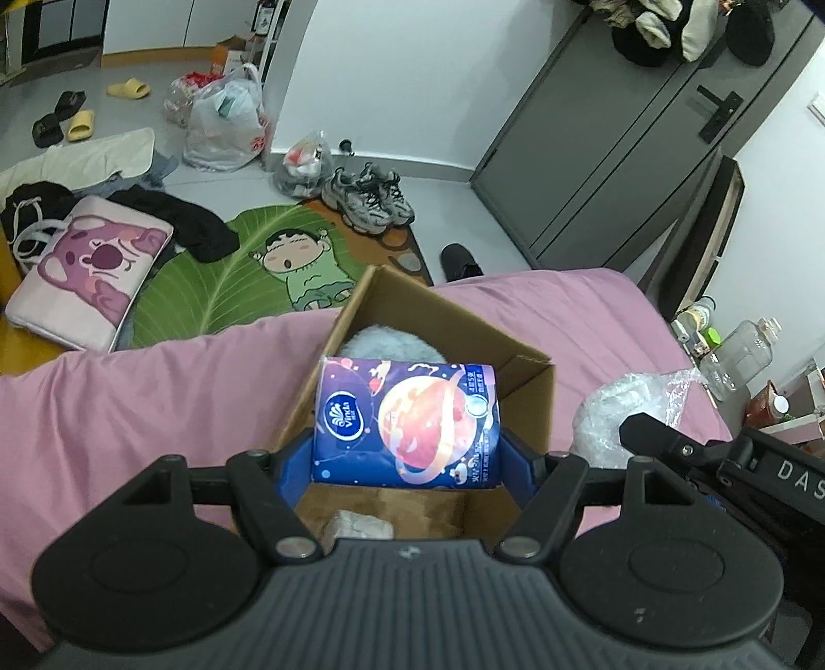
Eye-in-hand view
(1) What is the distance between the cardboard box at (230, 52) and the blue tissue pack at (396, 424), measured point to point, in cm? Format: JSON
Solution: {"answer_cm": 154.7}
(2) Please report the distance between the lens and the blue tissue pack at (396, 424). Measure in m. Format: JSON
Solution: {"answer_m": 0.126}
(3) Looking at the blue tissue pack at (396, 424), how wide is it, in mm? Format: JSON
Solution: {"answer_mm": 43}
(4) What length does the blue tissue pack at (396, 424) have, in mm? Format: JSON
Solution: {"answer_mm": 63}
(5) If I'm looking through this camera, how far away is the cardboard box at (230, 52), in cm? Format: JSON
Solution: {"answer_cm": 99.2}
